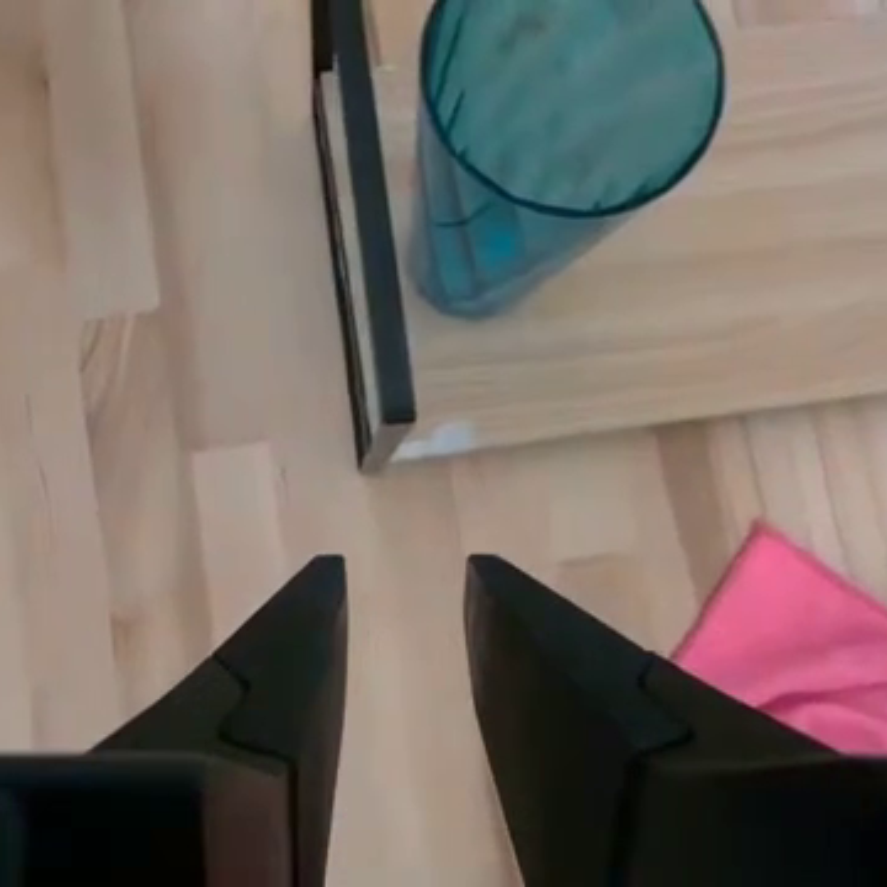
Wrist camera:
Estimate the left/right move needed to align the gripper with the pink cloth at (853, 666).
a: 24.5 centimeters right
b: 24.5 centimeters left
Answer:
a
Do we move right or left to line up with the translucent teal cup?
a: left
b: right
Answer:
b
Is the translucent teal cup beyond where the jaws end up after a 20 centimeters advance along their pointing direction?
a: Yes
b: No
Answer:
a
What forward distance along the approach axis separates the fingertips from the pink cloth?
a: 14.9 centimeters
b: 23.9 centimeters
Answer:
b
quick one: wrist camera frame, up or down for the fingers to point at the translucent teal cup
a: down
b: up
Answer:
b
